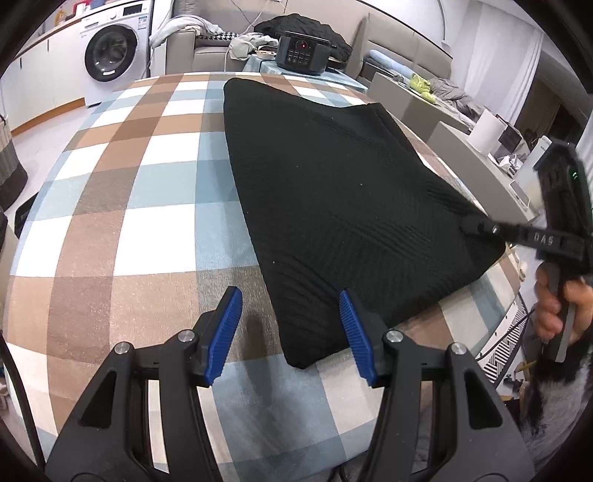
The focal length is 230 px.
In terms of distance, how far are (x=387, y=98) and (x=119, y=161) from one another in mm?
1200

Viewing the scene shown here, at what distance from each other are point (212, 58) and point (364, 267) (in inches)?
72.45

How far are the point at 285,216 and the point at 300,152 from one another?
0.096 metres

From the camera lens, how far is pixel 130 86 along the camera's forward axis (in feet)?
1.160

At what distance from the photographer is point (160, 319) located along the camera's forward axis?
12.4cm

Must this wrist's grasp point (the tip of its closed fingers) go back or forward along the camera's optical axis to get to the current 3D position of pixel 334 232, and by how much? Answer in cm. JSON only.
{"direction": "forward", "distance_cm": 5.2}

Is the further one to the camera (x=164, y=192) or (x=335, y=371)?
(x=164, y=192)

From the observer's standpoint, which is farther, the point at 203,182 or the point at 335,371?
the point at 203,182

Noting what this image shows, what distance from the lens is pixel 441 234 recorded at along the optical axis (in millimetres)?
218

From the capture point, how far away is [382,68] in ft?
7.385

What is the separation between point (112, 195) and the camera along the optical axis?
0.564 feet

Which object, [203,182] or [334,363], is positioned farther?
[203,182]

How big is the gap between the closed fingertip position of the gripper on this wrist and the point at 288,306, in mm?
14

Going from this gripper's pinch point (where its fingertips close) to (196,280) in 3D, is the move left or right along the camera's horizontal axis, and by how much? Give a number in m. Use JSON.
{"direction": "left", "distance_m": 0.065}

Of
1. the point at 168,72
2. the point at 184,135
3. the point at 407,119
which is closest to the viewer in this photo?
the point at 184,135

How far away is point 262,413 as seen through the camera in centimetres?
10.3

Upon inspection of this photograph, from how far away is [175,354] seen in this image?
0.063 meters

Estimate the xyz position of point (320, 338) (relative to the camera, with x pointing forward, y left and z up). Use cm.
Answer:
(12.9, -1.9, -6.6)

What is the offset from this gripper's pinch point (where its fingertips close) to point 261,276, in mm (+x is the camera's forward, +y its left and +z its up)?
(32, 20, 1)

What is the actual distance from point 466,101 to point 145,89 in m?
3.312

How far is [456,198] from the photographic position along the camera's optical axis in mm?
246

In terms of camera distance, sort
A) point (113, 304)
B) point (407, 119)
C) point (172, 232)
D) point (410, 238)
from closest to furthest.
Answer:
point (113, 304) → point (172, 232) → point (410, 238) → point (407, 119)

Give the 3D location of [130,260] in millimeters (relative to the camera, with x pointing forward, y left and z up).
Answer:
(142, 121, -23)

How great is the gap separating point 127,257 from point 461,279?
0.302m

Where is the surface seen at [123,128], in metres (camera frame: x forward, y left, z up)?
(0.244, 0.242, 0.149)

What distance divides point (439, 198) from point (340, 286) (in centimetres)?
20.5

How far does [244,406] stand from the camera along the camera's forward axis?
10.3 centimetres
